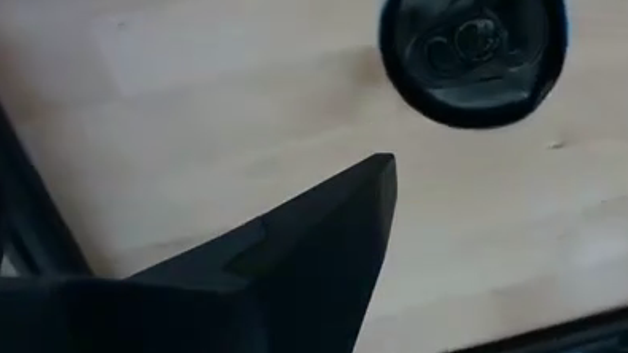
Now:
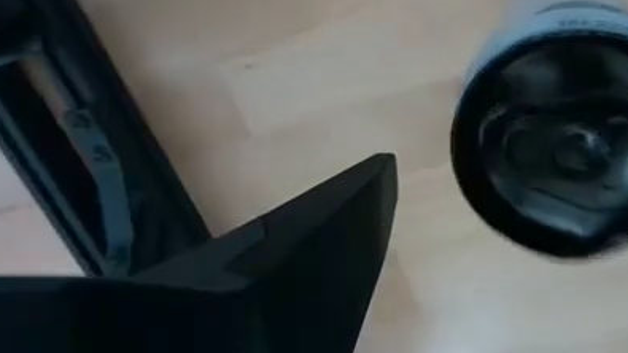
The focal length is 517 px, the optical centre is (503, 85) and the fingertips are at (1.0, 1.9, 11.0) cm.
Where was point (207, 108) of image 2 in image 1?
[66, 67]
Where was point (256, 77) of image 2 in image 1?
[127, 38]
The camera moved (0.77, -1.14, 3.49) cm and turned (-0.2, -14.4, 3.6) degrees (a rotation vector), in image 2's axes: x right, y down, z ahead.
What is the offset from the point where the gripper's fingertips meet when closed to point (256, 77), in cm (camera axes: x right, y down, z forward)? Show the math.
In image 1: (127, 38)
Lens distortion: small
Corrected for the turn = (127, 38) rotated by (0.2, 14.4, -3.6) degrees = (296, 59)
Disparity in x = 296 - 256 = 40 px
Pixels from centre = 296 - 503 = -207 px
Depth = (focal length * move right - pixels from centre * move ahead) / disparity = (517 * 0.77 - (-207) * 3.49) / 40 = (398.09 - (-722.43)) / 40 = 1120.52 / 40 = 28.0 cm
Right of the camera = (x - centre x) * depth / focal length = (256 - 503) * 28.0 / 517 = -13.4 cm
Down from the camera = (y - centre y) * depth / focal length = (77 - 85) * 28.0 / 517 = -0.4 cm
Offset = (right, down, depth) - fingertips = (-13.4, -0.4, 28.0) - (1.0, 1.9, 11.0) = (-14.4, -2.3, 17.0) cm
Between the fingers? no
